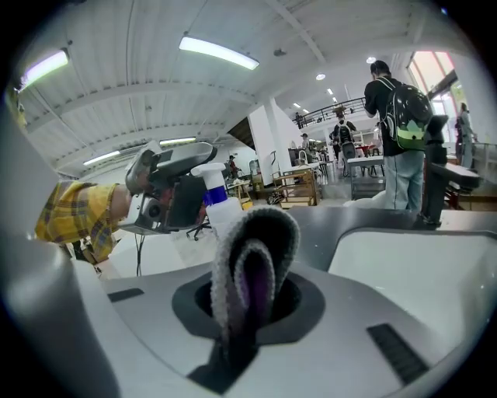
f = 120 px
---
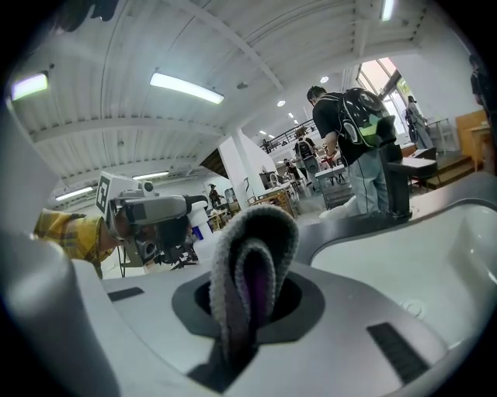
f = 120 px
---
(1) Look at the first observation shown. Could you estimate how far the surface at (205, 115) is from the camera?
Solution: Close to 2.86 m.
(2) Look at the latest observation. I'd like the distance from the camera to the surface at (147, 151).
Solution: Somewhere near 2.37 m.
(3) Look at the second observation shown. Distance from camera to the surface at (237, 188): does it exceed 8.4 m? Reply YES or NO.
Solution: NO.
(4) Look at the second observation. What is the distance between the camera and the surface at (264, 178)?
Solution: Estimated at 3.34 m.
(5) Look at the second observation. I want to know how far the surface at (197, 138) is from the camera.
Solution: It's about 2.96 m away.
